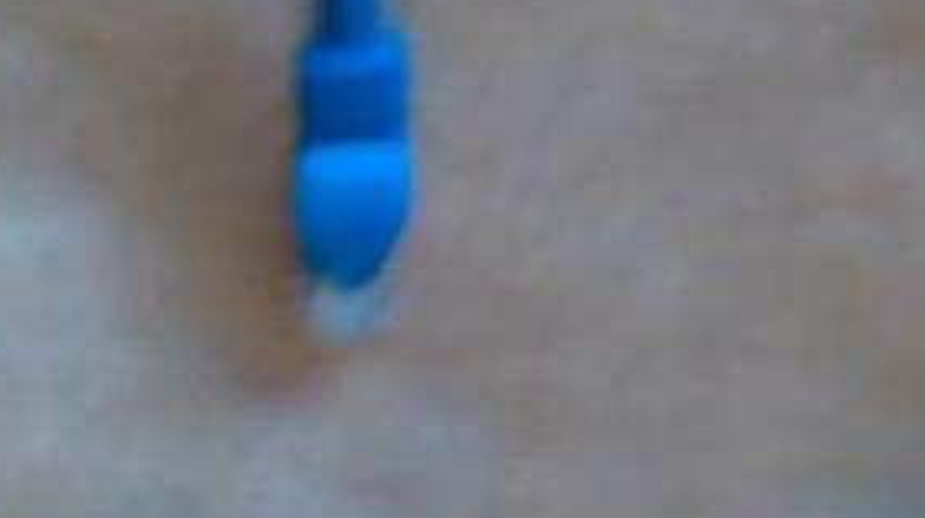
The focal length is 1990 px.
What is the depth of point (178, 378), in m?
0.245
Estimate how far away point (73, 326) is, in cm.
24.1
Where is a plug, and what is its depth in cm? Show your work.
Position in the image: (355, 181)
Endpoints: (296, 183), (411, 183)
Size in the image = 411 - 296 = 115 px
True size ≈ 1.4 cm
Distance = focal length × true size / size in the image = 1990 × 1.4 / 115 = 24.2 cm
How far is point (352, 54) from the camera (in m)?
0.237
